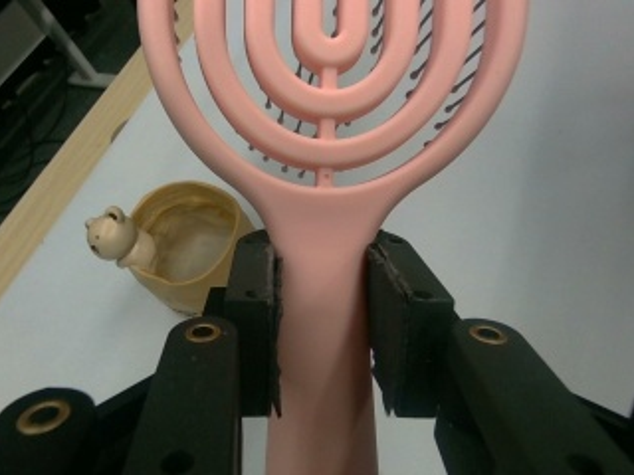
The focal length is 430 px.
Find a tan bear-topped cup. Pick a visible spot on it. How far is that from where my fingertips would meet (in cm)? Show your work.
Where the fingertips would meet: at (317, 266), depth ~ 11.4 cm
Tan bear-topped cup: at (175, 242), depth ~ 28.5 cm
Forward = object depth - fingertip depth = 28.5 - 11.4 = 17.1 cm
Right of the fingertips ~ -8.0 cm
Down from the fingertips ~ -0.4 cm
Total distance = sqrt(forward**2 + right**2 + down**2) = sqrt(17.1**2 + (-8.0)**2 + (-0.4)**2) = 18.9 cm
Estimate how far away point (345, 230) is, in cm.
8.4
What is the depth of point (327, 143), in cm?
8.1
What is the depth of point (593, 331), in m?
0.23
